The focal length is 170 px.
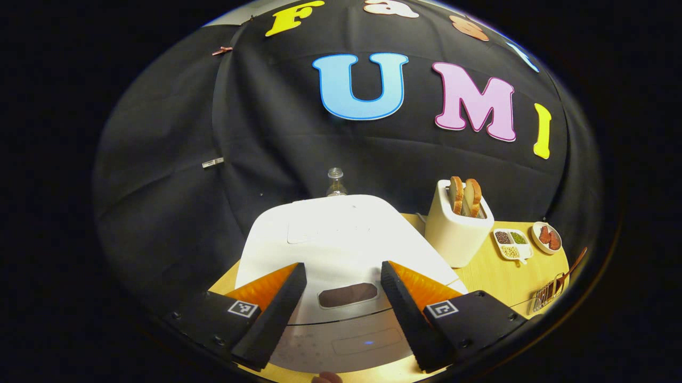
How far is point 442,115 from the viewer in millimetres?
426

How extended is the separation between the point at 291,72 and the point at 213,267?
109.0 centimetres

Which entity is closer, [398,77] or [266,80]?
[398,77]

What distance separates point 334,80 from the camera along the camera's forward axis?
454mm

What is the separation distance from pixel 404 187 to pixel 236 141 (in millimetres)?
751

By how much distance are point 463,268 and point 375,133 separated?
533 millimetres

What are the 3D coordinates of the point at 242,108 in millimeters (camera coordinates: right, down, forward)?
(-428, -427, 549)

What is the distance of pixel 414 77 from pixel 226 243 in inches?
45.86

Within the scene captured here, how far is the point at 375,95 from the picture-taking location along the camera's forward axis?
0.456 meters

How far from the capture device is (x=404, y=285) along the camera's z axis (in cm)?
10.3

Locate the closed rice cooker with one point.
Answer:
(341, 239)

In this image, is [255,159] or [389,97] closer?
[389,97]

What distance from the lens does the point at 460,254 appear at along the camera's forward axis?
0.295 m

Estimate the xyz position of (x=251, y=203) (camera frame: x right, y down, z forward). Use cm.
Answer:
(-45.8, 4.4, 77.6)

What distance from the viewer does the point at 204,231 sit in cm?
60.2

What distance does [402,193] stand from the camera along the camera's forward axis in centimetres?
60.5

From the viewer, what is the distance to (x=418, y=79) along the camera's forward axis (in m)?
0.385

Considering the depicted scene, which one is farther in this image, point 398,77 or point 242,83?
point 242,83
